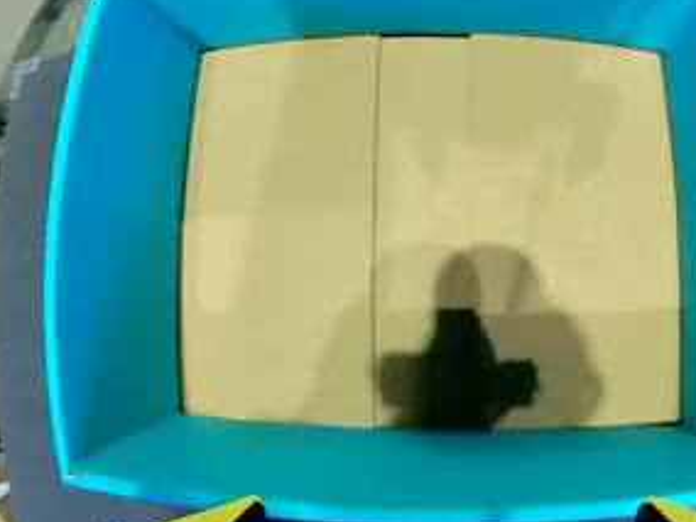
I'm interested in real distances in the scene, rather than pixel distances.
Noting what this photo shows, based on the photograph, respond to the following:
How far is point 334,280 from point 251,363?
8.3cm

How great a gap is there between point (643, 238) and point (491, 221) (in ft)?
0.348

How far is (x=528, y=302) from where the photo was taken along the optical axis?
321 millimetres

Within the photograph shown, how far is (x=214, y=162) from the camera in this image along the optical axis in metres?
0.374

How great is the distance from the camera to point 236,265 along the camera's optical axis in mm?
363

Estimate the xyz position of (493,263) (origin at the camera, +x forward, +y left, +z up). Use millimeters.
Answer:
(328, -94, -1)

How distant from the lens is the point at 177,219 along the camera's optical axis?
37.1cm

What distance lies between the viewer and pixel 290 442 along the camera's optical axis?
301 millimetres

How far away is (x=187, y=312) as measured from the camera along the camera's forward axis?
0.368 meters

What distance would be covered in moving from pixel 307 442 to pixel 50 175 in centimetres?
33.8

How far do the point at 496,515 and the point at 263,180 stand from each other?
0.268 metres

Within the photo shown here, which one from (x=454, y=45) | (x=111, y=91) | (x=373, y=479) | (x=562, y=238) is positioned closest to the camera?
(x=373, y=479)

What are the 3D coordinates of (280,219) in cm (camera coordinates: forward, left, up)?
(35.9, 4.7, 2.9)

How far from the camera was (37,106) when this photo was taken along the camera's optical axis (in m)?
0.434

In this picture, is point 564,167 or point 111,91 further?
point 564,167

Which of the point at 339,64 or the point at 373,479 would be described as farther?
the point at 339,64

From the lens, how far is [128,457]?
25.6 cm

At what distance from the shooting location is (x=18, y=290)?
41.7 centimetres

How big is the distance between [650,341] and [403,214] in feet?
0.619

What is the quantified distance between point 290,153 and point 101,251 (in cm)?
14.8

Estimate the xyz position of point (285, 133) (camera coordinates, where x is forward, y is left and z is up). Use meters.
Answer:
(0.364, 0.047, 0.091)

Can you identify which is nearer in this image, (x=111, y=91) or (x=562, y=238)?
(x=111, y=91)

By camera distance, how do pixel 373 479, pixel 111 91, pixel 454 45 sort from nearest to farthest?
pixel 373 479
pixel 111 91
pixel 454 45
